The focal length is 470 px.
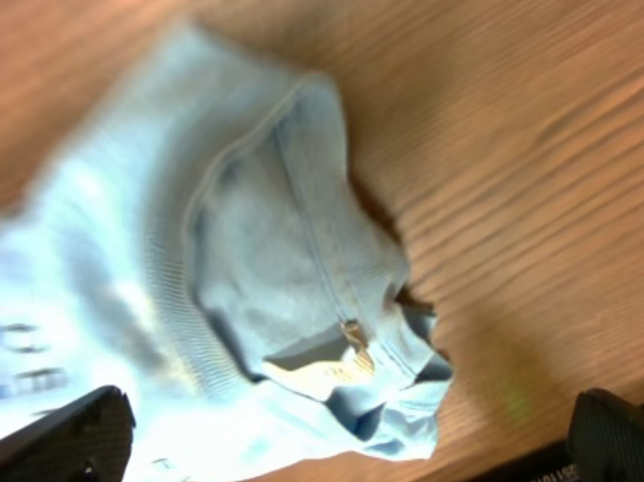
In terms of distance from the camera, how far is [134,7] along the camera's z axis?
0.176 metres

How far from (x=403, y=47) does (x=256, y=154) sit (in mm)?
74

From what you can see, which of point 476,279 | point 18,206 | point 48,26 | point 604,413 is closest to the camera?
point 604,413

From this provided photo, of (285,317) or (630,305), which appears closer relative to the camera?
(285,317)

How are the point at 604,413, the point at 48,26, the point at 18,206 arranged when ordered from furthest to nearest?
the point at 18,206 → the point at 48,26 → the point at 604,413

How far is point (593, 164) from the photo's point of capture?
0.684 ft

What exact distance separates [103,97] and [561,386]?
11.13 inches

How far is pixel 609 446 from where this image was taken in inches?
3.11

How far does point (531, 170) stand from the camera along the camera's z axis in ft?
0.686

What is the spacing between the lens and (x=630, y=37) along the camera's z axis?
0.184 metres

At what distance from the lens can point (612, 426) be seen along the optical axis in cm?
7.8

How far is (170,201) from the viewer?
0.167 m

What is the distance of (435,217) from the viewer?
0.718 feet

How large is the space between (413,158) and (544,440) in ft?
0.626

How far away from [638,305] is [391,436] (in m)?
0.153

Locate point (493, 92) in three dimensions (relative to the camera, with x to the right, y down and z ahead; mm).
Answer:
(72, -62, 193)

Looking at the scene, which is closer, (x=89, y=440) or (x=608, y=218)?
(x=89, y=440)

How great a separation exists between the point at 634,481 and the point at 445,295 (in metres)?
0.166

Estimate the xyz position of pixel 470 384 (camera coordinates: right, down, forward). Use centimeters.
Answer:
(8.6, 8.3, 26.8)

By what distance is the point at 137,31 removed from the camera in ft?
0.589

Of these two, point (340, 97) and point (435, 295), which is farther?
point (435, 295)

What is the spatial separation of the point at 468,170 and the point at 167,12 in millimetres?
137

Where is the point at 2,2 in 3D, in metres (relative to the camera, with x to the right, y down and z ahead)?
(-0.114, -0.086, 0.174)
